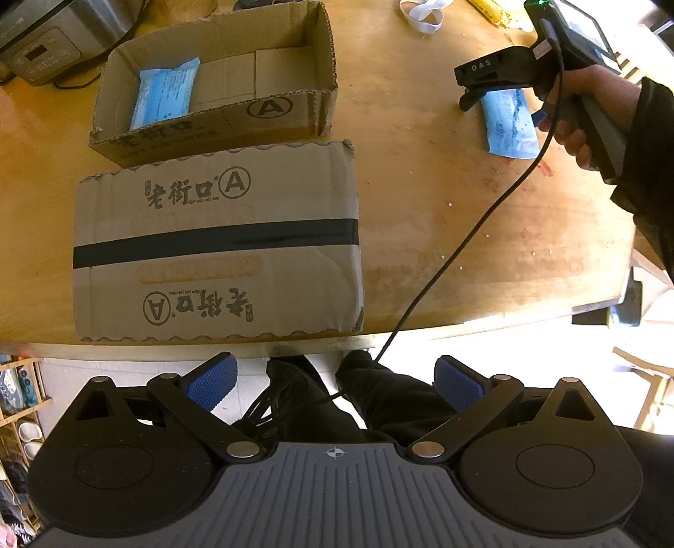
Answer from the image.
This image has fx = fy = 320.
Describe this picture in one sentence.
Seen from above, a person holds a black cabled gripper device over a blue packet on a wooden table, with cardboard boxes to the left and a dark piece of equipment at the bottom of the view.
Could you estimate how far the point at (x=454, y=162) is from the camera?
297 mm
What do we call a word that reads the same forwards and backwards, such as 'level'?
Such a word is called a palindrome.
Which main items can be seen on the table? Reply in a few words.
Cardboard boxes, blue packets, an appliance, a yellow packet
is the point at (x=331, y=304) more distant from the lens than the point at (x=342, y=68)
no
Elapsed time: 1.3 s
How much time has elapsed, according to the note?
The note gives an elapsed time of 1.3 s.
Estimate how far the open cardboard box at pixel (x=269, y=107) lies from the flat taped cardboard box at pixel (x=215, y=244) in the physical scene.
119 mm
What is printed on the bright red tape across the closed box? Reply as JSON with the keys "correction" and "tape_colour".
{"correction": "The tape across the closed box is not red, and no print is clear on it.", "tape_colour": "black"}
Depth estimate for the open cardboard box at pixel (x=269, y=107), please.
216 mm
